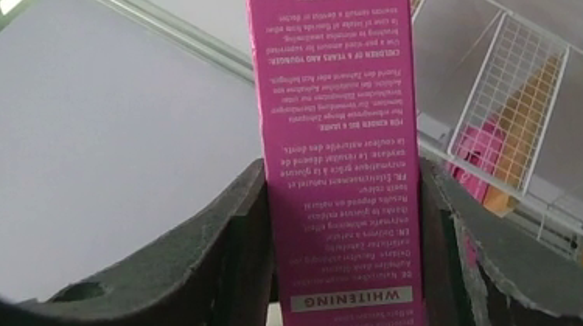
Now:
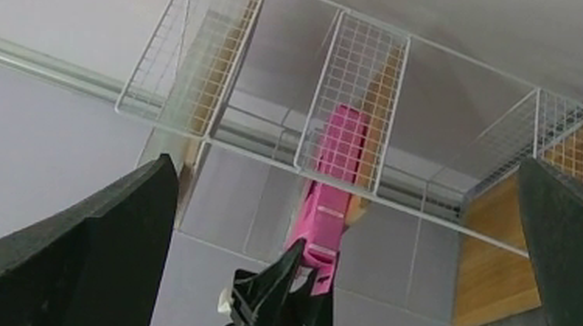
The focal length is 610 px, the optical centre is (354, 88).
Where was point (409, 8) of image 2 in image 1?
[570, 18]
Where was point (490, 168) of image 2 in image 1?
out of view
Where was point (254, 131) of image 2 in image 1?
hidden
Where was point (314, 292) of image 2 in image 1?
hidden
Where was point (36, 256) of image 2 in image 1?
on the gripper
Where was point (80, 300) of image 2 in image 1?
on the gripper
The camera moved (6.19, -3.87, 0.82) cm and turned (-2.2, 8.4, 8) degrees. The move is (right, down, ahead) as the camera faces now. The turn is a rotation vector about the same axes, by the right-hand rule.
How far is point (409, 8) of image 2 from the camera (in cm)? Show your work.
Match in image 1: (570, 18)
Lens distortion: small
With the camera's turn undone = (570, 18) rotated by (2.2, -8.4, -8) degrees = (462, -25)
Parallax in x = 462 - 409 = 53 px
Pixels from centre = 462 - 354 = 108 px
Depth = (focal length × move right - pixels from centre × move ahead) / parallax = (610 × 6.19 - 108 × 0.82) / 53 = (3775.9 - 88.56) / 53 = 3687.34 / 53 = 69.6 cm
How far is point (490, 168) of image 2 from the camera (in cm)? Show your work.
Match in image 1: out of view, so can't triangulate
Depth by eye ≈ 90.7 cm
